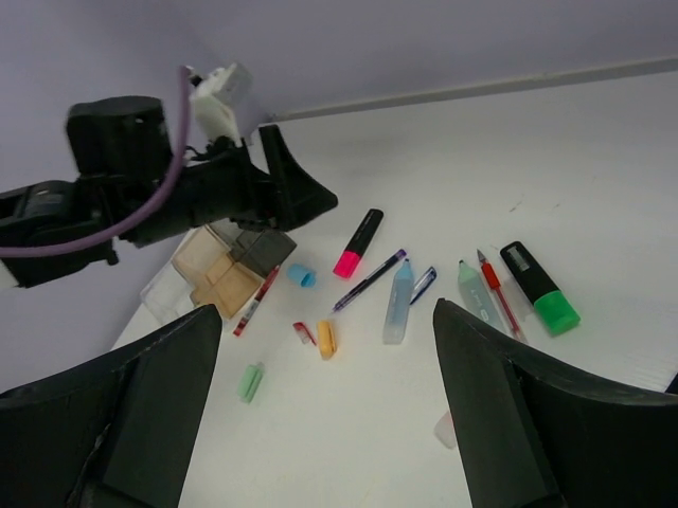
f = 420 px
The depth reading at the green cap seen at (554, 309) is 36cm.
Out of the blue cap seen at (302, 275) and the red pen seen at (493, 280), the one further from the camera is the blue cap.
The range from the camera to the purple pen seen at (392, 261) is 51cm.
